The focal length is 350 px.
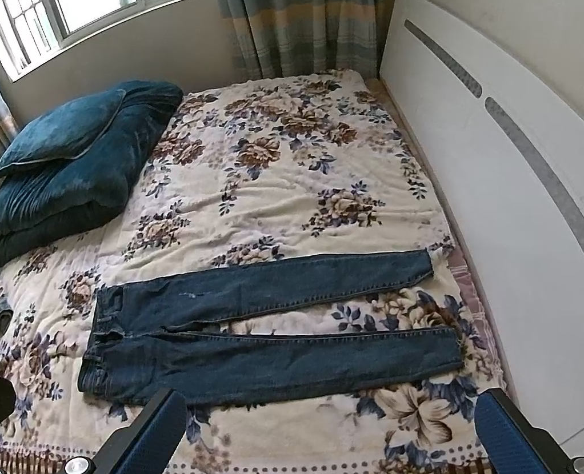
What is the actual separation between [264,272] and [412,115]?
2.677 feet

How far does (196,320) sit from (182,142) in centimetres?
80.4

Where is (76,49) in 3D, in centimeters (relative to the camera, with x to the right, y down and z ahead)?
(-122.2, -109.4, 150.0)

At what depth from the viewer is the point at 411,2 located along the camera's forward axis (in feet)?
3.706

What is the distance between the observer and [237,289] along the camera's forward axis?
0.830 metres

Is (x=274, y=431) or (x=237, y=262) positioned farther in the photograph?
(x=237, y=262)

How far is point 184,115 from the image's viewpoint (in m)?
1.453

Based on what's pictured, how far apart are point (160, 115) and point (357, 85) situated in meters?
0.851

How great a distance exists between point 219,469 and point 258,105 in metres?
1.282

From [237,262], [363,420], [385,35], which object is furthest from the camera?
[385,35]

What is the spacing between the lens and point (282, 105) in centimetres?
136.5

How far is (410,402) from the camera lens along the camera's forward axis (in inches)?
23.72

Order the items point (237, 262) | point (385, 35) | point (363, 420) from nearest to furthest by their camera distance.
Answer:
point (363, 420), point (237, 262), point (385, 35)

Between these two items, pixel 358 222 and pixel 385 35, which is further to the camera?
pixel 385 35

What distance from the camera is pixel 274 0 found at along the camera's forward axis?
1359mm

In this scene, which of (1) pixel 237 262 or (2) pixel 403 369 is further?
(1) pixel 237 262

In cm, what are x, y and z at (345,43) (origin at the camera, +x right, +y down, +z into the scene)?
(23.2, -97.3, 154.2)

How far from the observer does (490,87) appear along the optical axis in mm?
706

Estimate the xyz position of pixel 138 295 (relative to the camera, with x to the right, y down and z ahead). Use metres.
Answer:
(-0.414, 0.142, 0.867)

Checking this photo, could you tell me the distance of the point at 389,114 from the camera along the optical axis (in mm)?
1258

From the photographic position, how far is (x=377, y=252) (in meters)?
0.847

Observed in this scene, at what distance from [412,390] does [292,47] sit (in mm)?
1596

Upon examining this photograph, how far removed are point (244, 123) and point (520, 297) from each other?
111.5 centimetres
